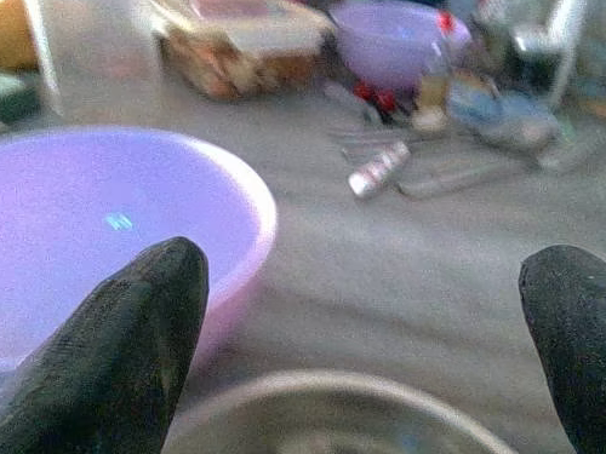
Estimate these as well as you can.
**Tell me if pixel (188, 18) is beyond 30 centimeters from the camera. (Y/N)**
Y

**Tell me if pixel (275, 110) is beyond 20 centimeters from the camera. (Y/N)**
Y

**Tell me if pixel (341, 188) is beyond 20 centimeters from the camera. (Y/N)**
Y

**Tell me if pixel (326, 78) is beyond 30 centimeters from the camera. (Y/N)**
Y

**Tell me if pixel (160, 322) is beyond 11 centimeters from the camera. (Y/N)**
N

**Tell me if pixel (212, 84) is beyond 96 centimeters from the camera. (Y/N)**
N

